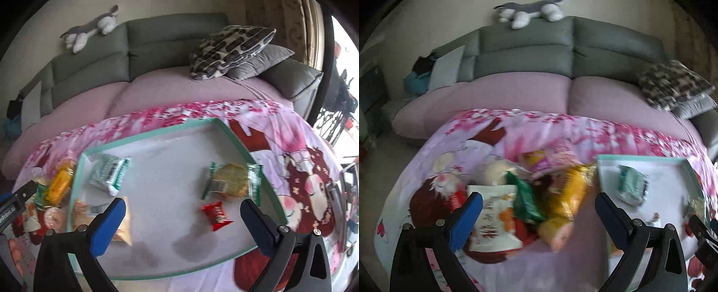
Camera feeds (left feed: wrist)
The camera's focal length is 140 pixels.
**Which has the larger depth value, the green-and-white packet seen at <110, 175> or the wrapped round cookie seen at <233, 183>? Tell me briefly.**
Probably the green-and-white packet.

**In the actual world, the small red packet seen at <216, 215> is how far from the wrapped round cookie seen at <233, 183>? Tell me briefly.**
Close to 4.6 cm.

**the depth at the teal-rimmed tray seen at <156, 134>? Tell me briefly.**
Depth: 25.7 cm.

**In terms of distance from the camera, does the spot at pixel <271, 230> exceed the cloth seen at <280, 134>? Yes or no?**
no

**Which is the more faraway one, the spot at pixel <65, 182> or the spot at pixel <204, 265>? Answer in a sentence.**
The spot at pixel <65, 182> is farther.

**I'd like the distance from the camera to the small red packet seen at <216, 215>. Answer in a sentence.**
That's 15.2 cm.

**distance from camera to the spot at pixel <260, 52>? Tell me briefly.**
Maybe 40.0 cm.

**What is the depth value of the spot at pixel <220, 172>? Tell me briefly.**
Approximately 18.5 cm.

